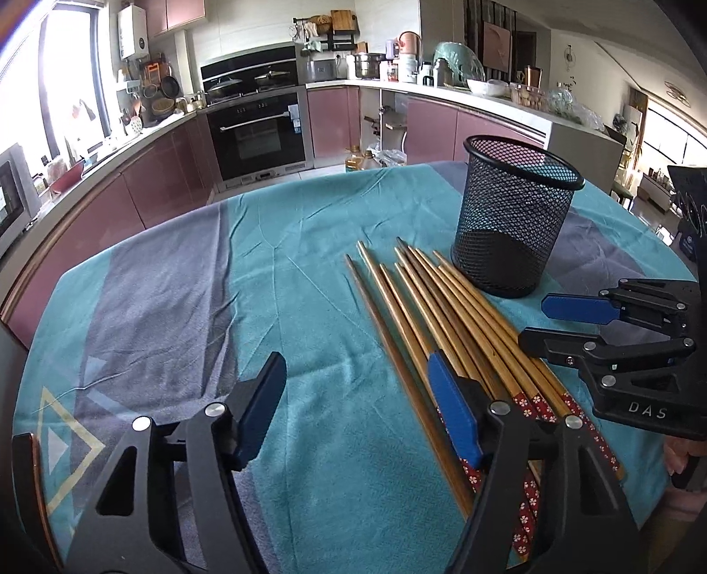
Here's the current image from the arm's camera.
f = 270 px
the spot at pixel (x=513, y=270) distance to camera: 161 mm.
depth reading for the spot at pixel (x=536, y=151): 158 mm.
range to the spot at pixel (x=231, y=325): 167 mm.
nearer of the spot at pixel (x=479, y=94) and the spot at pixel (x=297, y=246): The spot at pixel (x=297, y=246).
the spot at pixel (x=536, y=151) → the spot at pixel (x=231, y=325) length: 259 mm.
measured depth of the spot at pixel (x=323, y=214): 258 mm.
